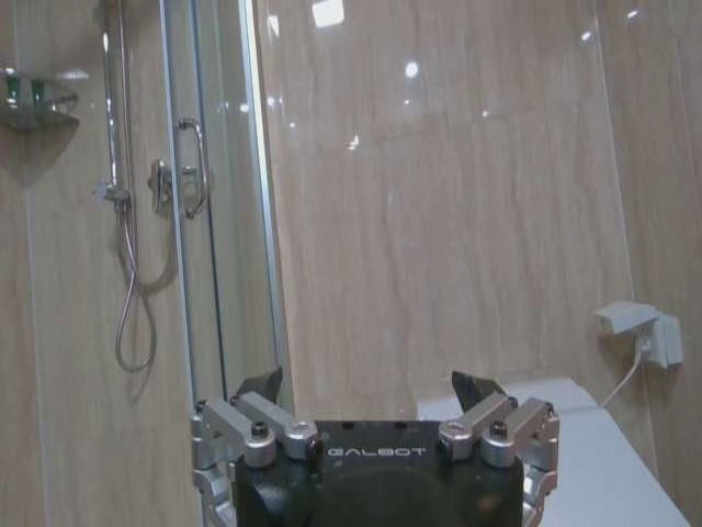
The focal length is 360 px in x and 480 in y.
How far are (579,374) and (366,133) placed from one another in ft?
2.74

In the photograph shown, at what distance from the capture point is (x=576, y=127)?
105.4cm

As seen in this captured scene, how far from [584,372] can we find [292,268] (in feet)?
2.98

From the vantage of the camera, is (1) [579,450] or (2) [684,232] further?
(2) [684,232]

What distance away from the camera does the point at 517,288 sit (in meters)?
1.06

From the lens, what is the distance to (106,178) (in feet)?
3.76

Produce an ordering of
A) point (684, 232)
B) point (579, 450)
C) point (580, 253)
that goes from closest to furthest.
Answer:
point (579, 450) < point (684, 232) < point (580, 253)

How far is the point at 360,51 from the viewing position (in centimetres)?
112.7

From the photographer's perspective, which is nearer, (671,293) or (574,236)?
(671,293)

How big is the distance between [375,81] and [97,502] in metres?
1.34

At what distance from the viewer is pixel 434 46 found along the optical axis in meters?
1.11

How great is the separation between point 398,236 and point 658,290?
0.70m

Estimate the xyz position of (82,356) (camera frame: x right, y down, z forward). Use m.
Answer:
(-0.884, 0.214, 1.135)

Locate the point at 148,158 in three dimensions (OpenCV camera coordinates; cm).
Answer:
(-66.4, -26.3, 112.7)

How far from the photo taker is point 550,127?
1060mm

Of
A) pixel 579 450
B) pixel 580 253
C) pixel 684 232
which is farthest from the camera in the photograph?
pixel 580 253

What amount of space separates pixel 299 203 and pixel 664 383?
3.611 ft

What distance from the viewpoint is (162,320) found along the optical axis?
111.6cm

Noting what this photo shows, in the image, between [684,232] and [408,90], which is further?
[408,90]

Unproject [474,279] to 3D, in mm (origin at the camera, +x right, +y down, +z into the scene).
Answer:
(357, 25, 1068)

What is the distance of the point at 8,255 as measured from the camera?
1.07 meters

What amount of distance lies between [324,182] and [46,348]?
3.192 ft

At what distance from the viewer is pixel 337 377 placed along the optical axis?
3.598ft
